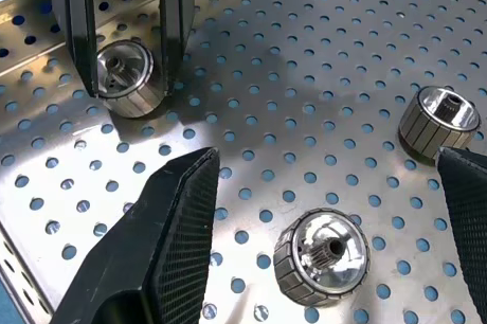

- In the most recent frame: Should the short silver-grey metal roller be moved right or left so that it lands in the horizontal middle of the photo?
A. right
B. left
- B
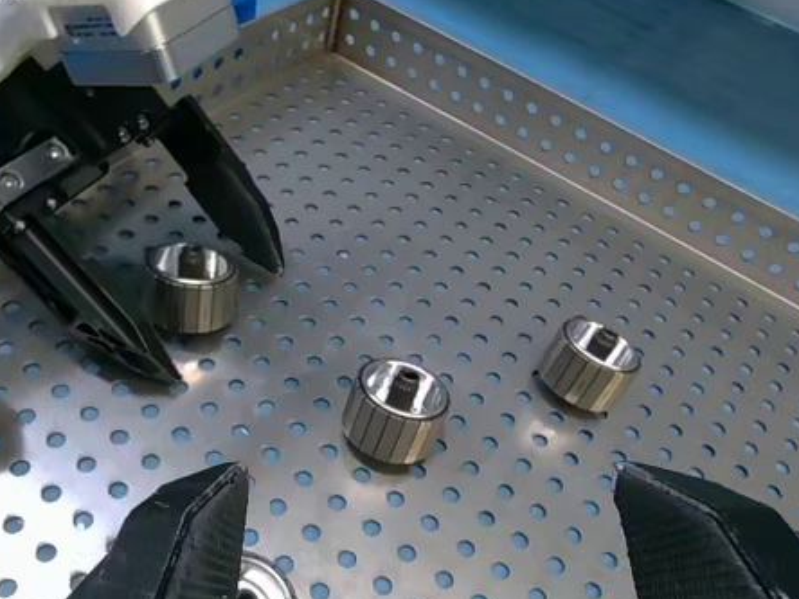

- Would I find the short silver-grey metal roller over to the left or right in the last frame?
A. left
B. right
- A
